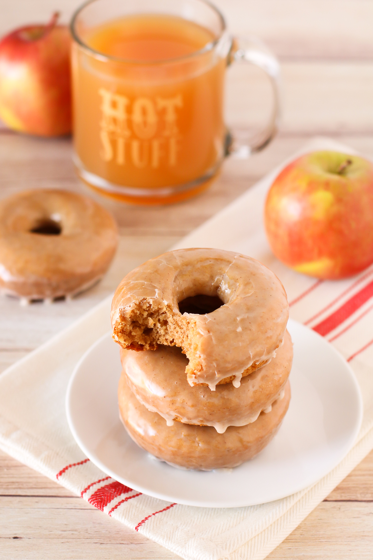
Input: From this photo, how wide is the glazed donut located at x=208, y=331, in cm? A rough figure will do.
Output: That'd be about 7 cm.
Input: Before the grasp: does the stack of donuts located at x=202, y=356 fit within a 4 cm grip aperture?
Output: Nope.
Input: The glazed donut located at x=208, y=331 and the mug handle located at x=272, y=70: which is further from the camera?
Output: the mug handle
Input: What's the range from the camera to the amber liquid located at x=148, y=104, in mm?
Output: I'd estimate 553 mm.
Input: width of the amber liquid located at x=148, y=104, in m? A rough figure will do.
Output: Something like 0.09 m.
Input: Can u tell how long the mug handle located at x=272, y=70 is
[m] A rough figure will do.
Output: 0.07 m.
